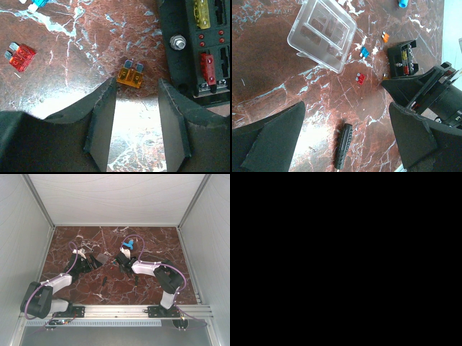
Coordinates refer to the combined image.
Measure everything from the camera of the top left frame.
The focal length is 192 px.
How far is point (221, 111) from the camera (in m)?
0.16
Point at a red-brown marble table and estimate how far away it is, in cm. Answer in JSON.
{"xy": [103, 23], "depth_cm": 14.1}
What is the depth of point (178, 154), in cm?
7.3
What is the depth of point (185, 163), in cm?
6.8
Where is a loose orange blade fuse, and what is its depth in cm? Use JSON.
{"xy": [129, 76], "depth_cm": 14.8}
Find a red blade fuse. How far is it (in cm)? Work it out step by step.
Position in the image: (19, 57)
Edges: (12, 65), (26, 44)
Size in pixels = sqrt((26 - 12)^2 + (65 - 44)^2) = 25 px
Real size: about 2.0 cm
Distance = focal length * real size / size in pixels = 192 * 2.0 / 25 = 15.4 cm
